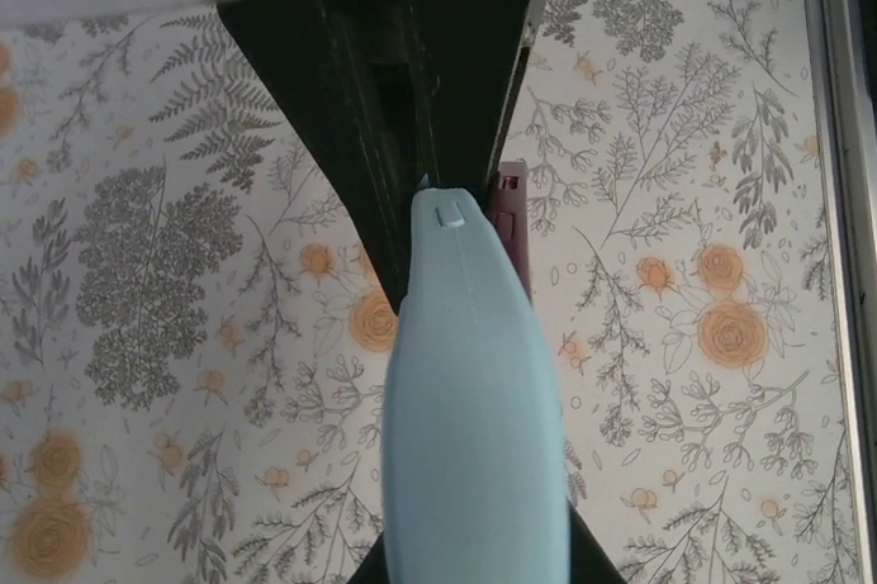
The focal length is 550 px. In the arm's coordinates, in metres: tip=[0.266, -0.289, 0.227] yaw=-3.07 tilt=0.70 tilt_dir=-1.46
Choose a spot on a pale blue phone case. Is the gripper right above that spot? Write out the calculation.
Pale blue phone case: at (475, 418)
Where the gripper would land: (483, 500)
Offset right in the picture ≈ 0.000 m
Offset up in the picture ≈ 0.012 m
Picture right, in the arm's axes = (cos(yaw), sin(yaw)) = (cos(-3.07), sin(-3.07)) = (-0.997, -0.072)
Picture up, in the arm's axes = (-sin(yaw), cos(yaw)) = (0.072, -0.997)
Move = offset right × picture right + offset up × picture up = 0.000 × (-0.997, -0.072) + 0.012 × (0.072, -0.997) = (0.001, -0.012) m
Goal = tip + move = (0.266, -0.289) + (0.001, -0.012) = (0.267, -0.301) m
Distance to move = √(0.001² + (-0.012)²) = 0.012 m
Lined up (within 0.02 m)? 0.012 < 0.02, so yes
